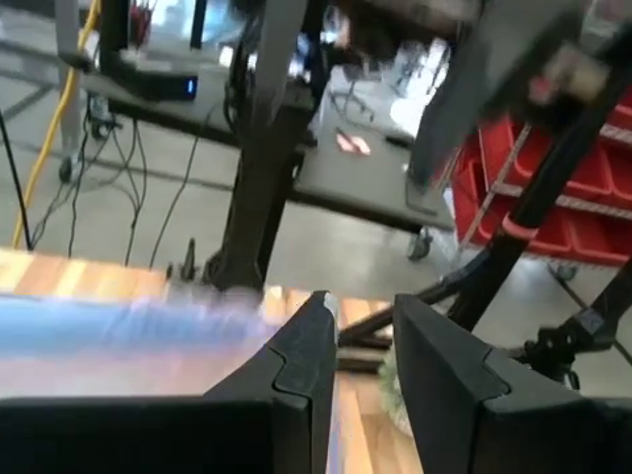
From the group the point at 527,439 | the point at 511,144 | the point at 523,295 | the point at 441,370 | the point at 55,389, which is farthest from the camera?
the point at 523,295

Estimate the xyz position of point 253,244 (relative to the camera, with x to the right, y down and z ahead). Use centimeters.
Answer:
(-7.6, 0.9, 52.4)

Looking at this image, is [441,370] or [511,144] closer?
[441,370]

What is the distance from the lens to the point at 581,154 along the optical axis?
0.496 meters

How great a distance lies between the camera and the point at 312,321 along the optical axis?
8.6 cm

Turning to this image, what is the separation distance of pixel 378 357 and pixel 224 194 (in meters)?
1.951

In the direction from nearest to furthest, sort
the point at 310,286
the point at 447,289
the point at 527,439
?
1. the point at 527,439
2. the point at 447,289
3. the point at 310,286

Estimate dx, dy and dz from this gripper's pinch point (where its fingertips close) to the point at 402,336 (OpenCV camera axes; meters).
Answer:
(0.005, 0.002, -0.016)

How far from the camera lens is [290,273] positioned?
211.8 centimetres

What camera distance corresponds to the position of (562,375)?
75.6cm

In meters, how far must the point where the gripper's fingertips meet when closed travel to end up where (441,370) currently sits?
0.038

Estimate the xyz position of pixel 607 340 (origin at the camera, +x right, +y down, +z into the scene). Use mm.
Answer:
(498, 177, 701)

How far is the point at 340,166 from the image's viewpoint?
98.2 cm

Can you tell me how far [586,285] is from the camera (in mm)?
2748

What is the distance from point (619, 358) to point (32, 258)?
256.8 cm

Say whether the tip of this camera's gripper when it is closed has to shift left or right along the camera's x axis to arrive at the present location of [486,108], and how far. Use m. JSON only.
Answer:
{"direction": "right", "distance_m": 0.042}

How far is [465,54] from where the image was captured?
0.135 metres

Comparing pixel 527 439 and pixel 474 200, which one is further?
pixel 474 200

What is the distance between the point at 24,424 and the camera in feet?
0.114

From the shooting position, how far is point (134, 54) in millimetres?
814

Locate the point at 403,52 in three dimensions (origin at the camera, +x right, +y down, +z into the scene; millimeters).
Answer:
(38, -81, 185)

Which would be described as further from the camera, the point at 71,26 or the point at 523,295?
the point at 523,295

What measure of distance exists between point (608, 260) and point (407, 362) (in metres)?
2.567

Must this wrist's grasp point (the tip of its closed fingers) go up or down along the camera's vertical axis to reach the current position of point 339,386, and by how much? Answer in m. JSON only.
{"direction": "down", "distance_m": 0.211}

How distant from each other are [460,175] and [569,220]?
595 mm

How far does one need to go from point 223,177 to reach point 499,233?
2.251m

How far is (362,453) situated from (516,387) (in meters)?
0.585
